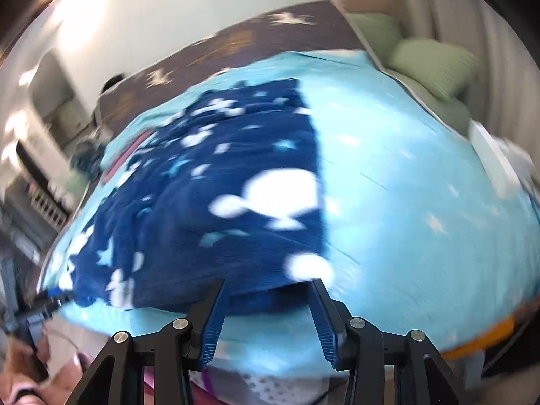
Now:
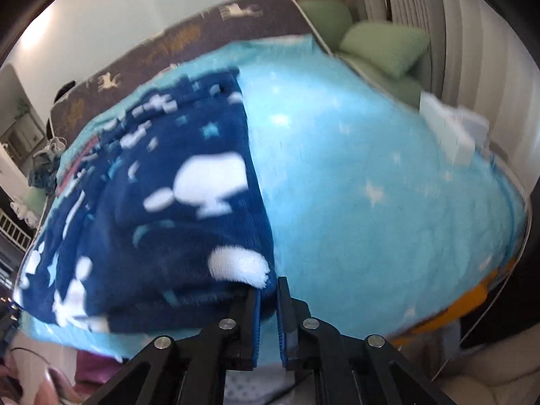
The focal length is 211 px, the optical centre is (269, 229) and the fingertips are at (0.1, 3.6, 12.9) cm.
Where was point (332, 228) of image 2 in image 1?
[397, 252]
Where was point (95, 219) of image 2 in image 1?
[152, 213]
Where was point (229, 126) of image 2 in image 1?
[305, 141]
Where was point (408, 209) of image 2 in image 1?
[460, 240]
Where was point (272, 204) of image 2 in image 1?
[342, 224]
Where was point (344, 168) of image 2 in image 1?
[408, 195]
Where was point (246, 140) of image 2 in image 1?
[319, 158]
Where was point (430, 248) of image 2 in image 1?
[476, 279]
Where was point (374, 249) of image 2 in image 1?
[430, 275]
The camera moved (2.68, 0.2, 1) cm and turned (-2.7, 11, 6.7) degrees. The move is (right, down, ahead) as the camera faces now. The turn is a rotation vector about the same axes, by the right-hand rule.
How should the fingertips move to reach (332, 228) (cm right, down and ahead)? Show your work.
Same point in image 1: (397, 252)
Lens distortion: too large to triangulate
Depth by eye ~ 15.3 cm
Right of the camera ~ 4.8 cm
Down from the camera ~ -0.1 cm
Offset = (right, down, depth) - fingertips = (4.8, -0.1, 15.3) - (0.1, 3.6, 12.9) = (4.7, -3.7, 2.4) cm
Between the fingers? no
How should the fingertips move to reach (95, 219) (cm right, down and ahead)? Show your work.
Same point in image 1: (152, 213)
Lens distortion: too large to triangulate
Depth by eye ~ 17.6 cm
Right of the camera ~ -19.6 cm
Down from the camera ~ -1.1 cm
Offset = (right, down, depth) - fingertips = (-19.6, -1.1, 17.6) - (0.1, 3.6, 12.9) = (-19.7, -4.7, 4.7) cm
Between the fingers? no
